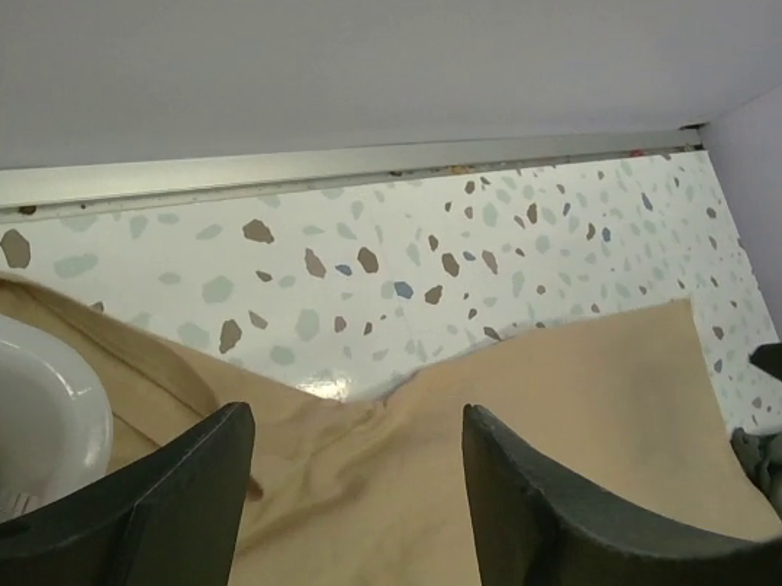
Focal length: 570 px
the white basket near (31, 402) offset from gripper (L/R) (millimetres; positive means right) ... -109
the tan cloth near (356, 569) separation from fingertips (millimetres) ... 219
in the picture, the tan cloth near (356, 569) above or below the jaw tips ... below
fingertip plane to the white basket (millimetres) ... 24
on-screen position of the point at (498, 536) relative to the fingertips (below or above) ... below
